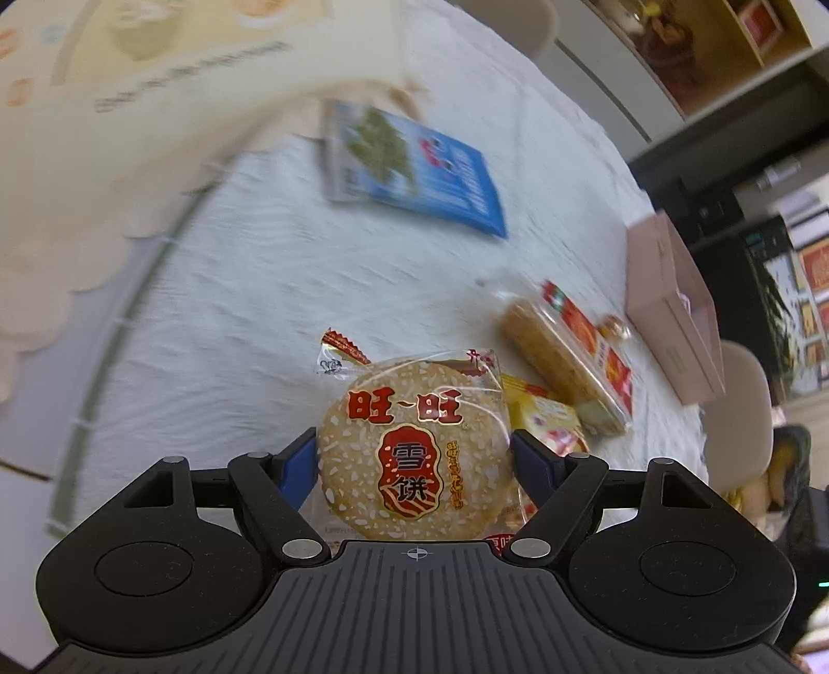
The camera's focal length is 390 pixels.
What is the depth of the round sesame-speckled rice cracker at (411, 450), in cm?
13.1
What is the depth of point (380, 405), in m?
0.129
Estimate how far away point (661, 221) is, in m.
0.436
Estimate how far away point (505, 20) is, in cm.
73.4
